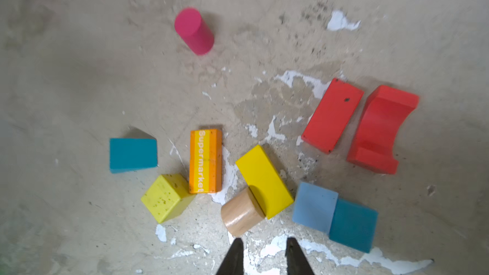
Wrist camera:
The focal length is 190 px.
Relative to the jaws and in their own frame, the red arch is 102 mm right, 25 mm up and 86 mm forward.
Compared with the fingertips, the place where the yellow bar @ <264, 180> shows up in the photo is higher.
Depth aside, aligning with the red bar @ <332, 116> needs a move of 63 mm right and 33 mm up.
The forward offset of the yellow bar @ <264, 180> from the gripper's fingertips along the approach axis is 76 mm.
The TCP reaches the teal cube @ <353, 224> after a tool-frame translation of 67 mm right, 25 mm down and 35 mm forward.
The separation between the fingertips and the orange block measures 109 mm.
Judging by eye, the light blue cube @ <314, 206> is 144 mm from the camera.
